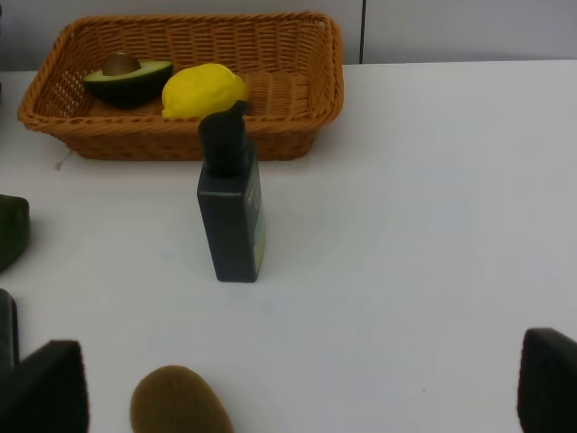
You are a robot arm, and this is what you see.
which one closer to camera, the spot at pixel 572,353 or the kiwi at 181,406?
the spot at pixel 572,353

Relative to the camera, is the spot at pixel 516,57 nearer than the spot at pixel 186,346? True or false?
false

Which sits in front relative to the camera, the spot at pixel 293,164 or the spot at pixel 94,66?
the spot at pixel 293,164

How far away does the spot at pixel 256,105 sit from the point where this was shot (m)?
0.631 m

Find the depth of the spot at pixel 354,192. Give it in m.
0.531 m

